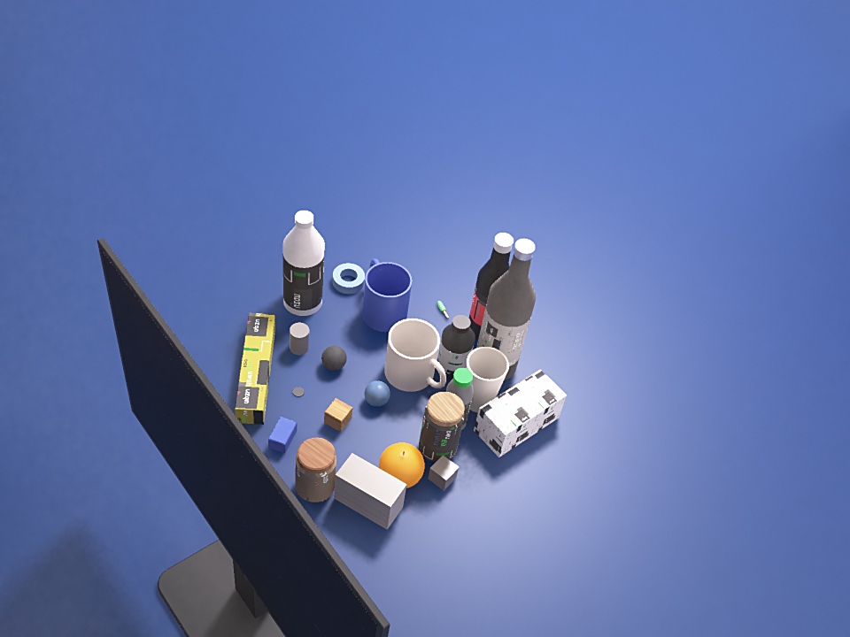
[INFO] nearer item, the jar @ (441,426) vs the mug @ (390,284): the jar
[INFO] the ball @ (377,394) depth value: 1.72m
[INFO] true distance the ball @ (377,394) to the jar @ (441,426): 0.15m
